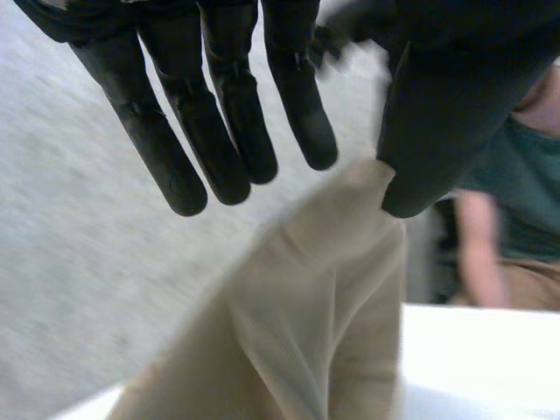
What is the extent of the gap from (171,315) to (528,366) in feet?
2.009

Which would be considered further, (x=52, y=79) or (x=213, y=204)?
(x=213, y=204)

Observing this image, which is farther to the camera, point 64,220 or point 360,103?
point 360,103

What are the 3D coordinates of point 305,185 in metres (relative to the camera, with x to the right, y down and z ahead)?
(0.076, -0.085, 1.054)

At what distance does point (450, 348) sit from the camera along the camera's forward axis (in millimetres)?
482

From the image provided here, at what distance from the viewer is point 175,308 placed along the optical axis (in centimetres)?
72.6

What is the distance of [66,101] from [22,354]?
1.464 ft

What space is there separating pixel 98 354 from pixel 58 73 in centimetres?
52.4

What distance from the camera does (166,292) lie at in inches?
28.24

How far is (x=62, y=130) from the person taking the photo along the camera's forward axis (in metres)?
0.626

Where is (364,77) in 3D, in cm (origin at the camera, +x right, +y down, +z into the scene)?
(32.7, -53.0, 133.7)

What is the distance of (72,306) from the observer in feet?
1.967

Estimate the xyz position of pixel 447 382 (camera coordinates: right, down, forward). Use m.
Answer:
(0.201, 0.205, 0.410)

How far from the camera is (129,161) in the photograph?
0.701 metres

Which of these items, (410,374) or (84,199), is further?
(84,199)

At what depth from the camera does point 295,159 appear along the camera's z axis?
1036 millimetres

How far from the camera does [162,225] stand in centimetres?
73.1

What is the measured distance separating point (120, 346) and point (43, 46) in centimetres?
57.1

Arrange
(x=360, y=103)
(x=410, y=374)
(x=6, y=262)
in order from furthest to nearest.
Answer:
(x=360, y=103) → (x=6, y=262) → (x=410, y=374)

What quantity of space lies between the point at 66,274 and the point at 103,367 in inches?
7.17

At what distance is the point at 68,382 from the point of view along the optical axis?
58.2 cm

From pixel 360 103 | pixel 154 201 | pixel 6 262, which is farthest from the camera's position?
pixel 360 103

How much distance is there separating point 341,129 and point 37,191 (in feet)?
3.080
